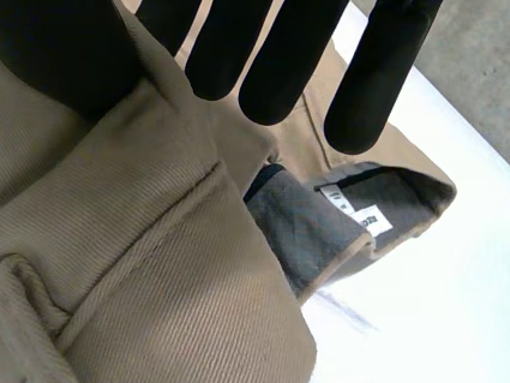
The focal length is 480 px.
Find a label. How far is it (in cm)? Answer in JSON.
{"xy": [379, 225], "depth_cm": 27.4}
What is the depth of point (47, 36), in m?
0.07
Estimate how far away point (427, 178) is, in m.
0.30
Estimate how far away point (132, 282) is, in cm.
8.6
